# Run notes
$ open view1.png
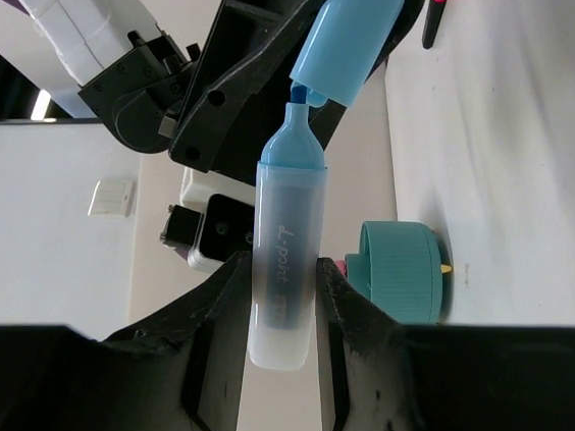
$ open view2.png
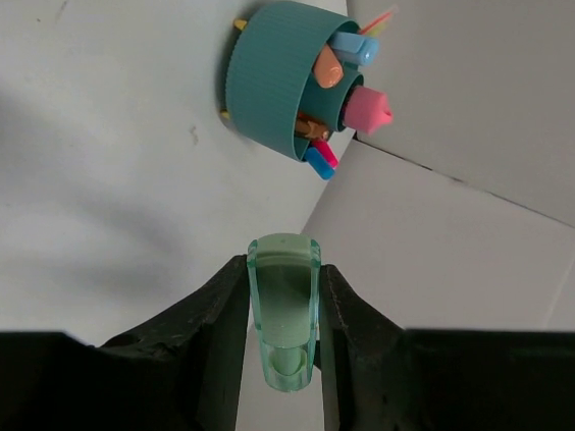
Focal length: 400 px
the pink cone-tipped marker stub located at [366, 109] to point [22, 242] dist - 30.2 cm
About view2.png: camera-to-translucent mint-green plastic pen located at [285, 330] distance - 15.5 cm
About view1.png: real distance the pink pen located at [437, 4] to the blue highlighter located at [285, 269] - 47.1 cm
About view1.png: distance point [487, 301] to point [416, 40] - 44.6 cm
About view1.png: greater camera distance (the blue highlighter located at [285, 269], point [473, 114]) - point [473, 114]
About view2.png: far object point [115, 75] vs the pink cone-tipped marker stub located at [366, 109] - the pink cone-tipped marker stub located at [366, 109]
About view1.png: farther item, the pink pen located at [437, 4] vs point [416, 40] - point [416, 40]
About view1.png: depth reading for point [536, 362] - 3.1 cm
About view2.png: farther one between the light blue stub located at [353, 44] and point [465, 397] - the light blue stub located at [353, 44]
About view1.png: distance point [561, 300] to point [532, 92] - 14.9 cm
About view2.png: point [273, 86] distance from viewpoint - 35.6 cm
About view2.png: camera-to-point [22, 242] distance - 28.0 cm
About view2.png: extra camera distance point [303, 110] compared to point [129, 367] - 35.8 cm
